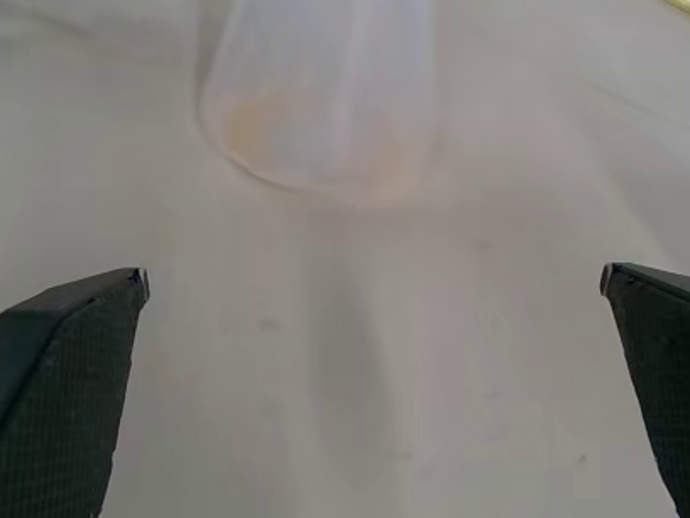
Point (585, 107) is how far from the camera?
That's 0.335 m.

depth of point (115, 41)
The depth is 0.273 m.

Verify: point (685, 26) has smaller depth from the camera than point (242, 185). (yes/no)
no

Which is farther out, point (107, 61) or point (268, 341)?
Point (107, 61), it's more distant.

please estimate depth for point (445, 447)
0.171 m or so.

